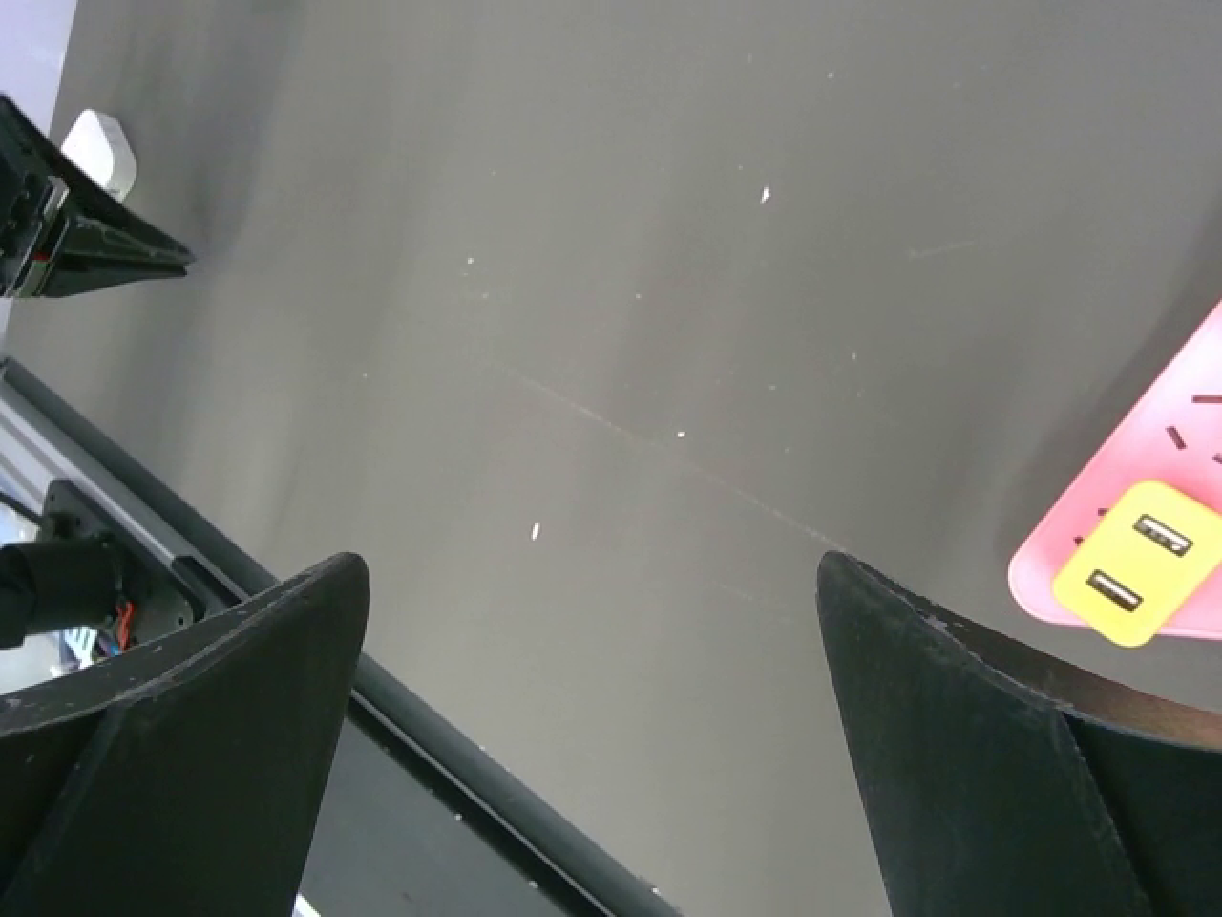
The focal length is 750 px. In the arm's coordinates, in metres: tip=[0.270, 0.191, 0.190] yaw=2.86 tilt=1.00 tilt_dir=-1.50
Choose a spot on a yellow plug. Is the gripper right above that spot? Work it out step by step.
Yellow plug: pixel (1152, 553)
Where the gripper would land: (803, 530)
Error right in the picture ≈ 0.107 m
Error up in the picture ≈ 0.001 m
Picture right, in the arm's axes = (cos(yaw), sin(yaw)) = (cos(2.86), sin(2.86)) = (-0.961, 0.278)
Picture up, in the arm's axes = (-sin(yaw), cos(yaw)) = (-0.278, -0.961)
Move = error right × picture right + error up × picture up = 0.107 × (-0.961, 0.278) + 0.001 × (-0.278, -0.961) = (-0.103, 0.029) m
New position = tip + move = (0.270, 0.191) + (-0.103, 0.029) = (0.167, 0.220) m
Length of the move = √((-0.103)² + 0.029²) = 0.107 m
Lined up (within 0.02 m)? 0.107 ≥ 0.02, so no
